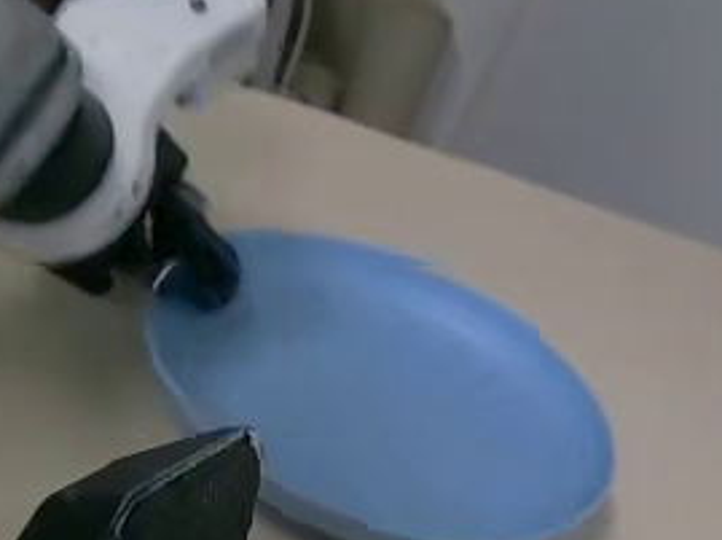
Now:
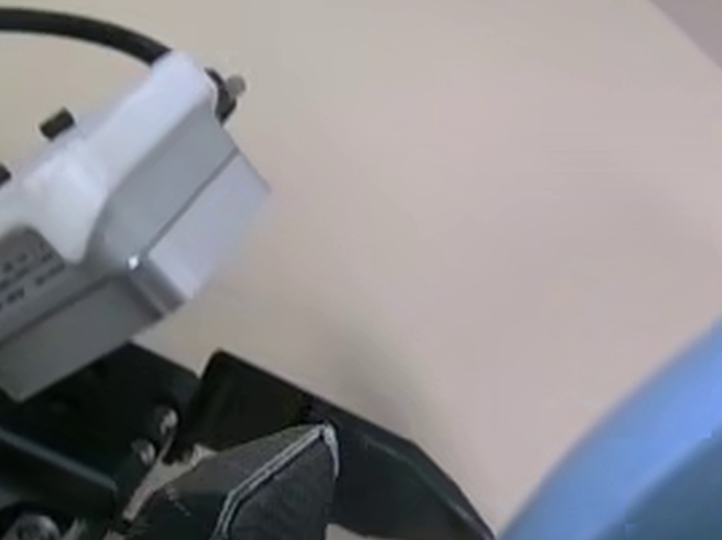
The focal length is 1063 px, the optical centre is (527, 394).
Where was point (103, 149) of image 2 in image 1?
moved
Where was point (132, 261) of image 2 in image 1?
moved
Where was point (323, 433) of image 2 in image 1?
on the gripper
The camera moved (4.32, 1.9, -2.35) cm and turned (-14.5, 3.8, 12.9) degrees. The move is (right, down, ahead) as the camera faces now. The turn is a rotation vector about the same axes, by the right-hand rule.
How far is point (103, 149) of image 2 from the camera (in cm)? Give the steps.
In image 1: it moved, so can't triangulate
Depth ≈ 16.6 cm
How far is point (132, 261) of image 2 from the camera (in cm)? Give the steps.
In image 1: it moved, so can't triangulate
Depth ≈ 16.9 cm
